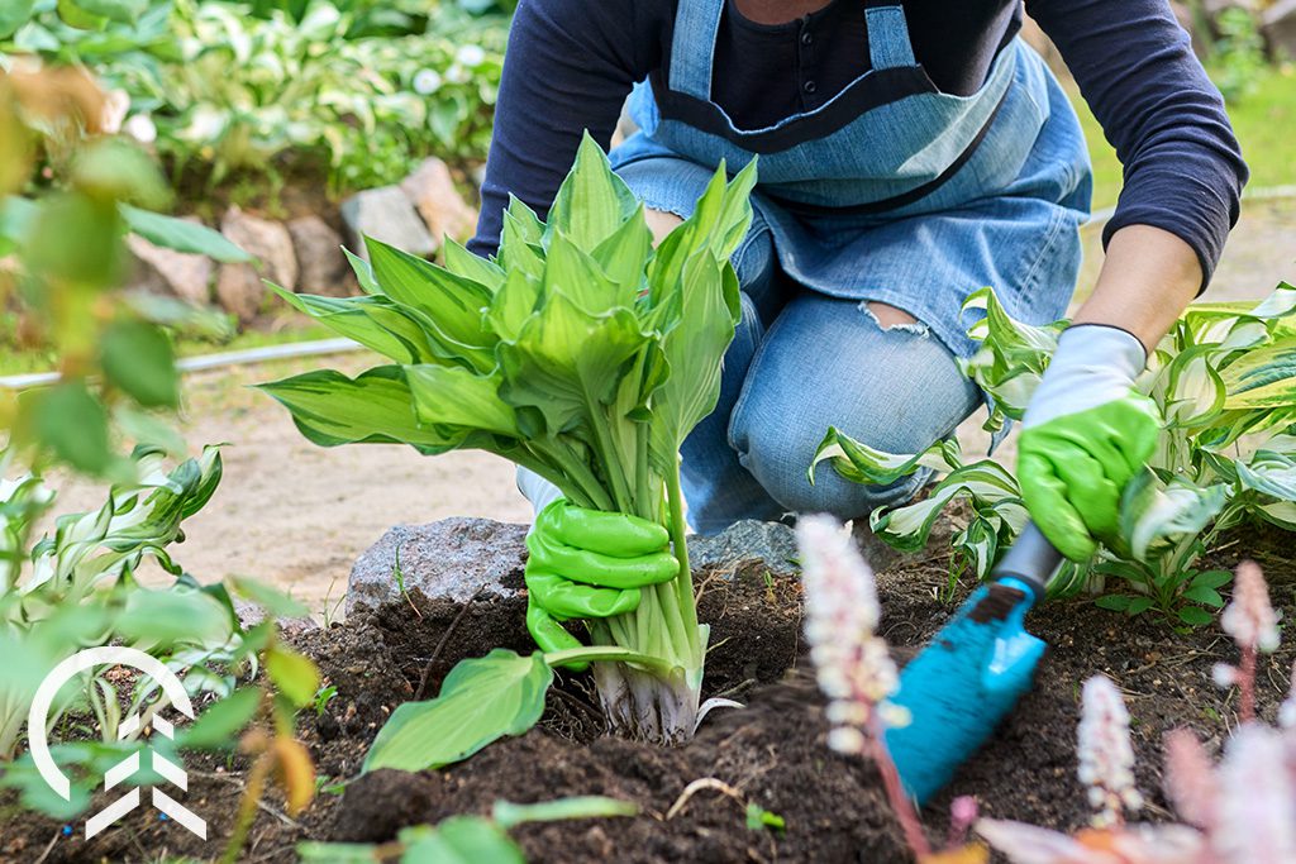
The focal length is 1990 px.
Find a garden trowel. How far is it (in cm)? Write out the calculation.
Pixel: (972, 668)
Edge pixels: (908, 791), (1044, 539)
Span in the image = sqrt((1044 - 908)^2 + (791 - 539)^2) = 286 px
True span: about 16.1 cm
Distance from the camera = focal length * true span / span in the image = 1990 * 16.1 / 286 = 112.0 cm
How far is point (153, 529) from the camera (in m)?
1.290
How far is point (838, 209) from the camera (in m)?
1.797
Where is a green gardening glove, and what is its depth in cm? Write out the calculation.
Pixel: (1085, 438)
Edge pixels: (1065, 554), (1105, 327)
Span in the image = sqrt((1105 - 1065)^2 + (554 - 327)^2) = 230 px
True span: about 14.2 cm
Distance from the camera = focal length * true span / span in the image = 1990 * 14.2 / 230 = 122.9 cm
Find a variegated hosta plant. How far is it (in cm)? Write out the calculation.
Pixel: (553, 411)
Edge pixels: (533, 721), (585, 142)
Span in the image = sqrt((585 - 533)^2 + (721 - 142)^2) = 581 px
True span: about 35.0 cm
Distance from the camera = focal length * true span / span in the image = 1990 * 35.0 / 581 = 119.9 cm
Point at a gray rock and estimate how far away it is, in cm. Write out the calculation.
Pixel: (441, 562)
Edge pixels: (352, 577), (525, 549)
Span in the image = sqrt((525 - 352)^2 + (577 - 549)^2) = 175 px
True span: about 14.7 cm
Distance from the camera = focal length * true span / span in the image = 1990 * 14.7 / 175 = 167.2 cm
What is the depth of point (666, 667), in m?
1.235
